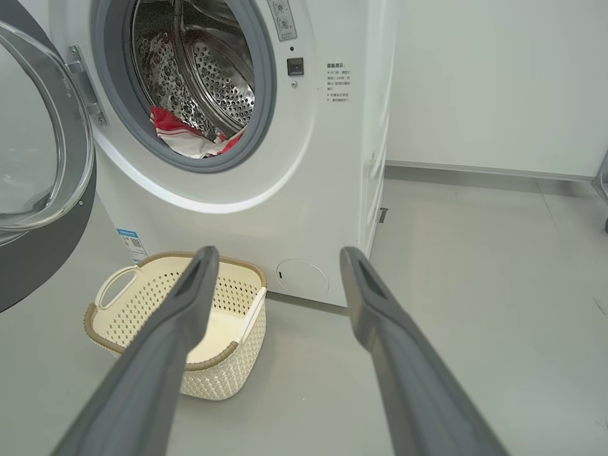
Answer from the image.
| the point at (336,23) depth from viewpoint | 343 millimeters |
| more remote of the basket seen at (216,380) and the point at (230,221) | The point at (230,221) |
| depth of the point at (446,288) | 684 millimeters |
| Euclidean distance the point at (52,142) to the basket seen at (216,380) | 451 millimeters |
